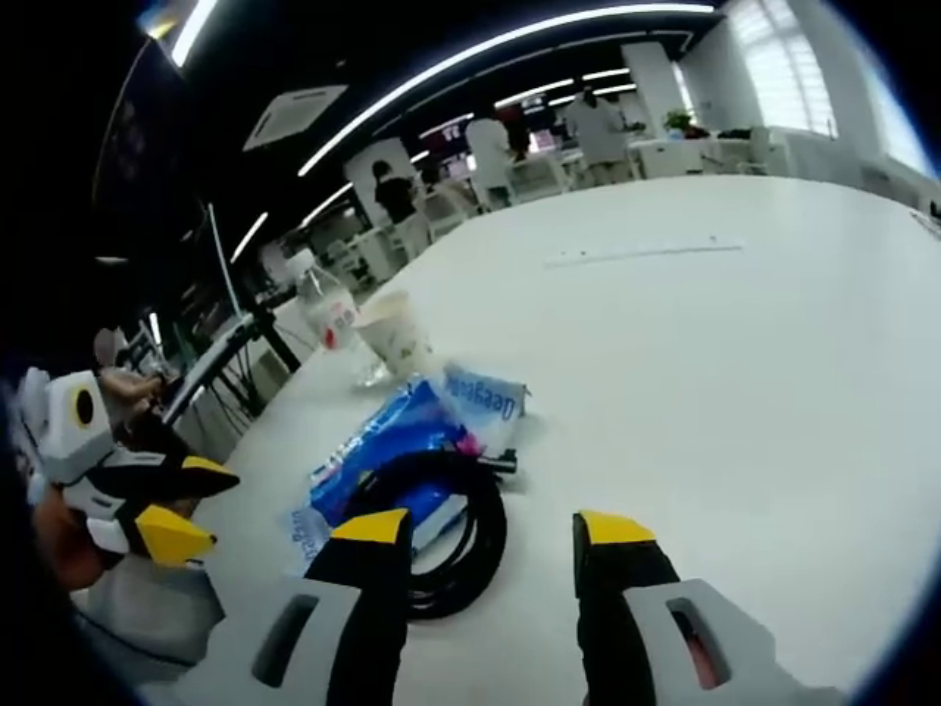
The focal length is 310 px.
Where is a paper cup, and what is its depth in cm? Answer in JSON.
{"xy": [387, 327], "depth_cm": 28.4}
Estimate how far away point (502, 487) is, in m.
0.19
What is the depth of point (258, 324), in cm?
48.2
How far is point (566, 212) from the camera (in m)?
0.65
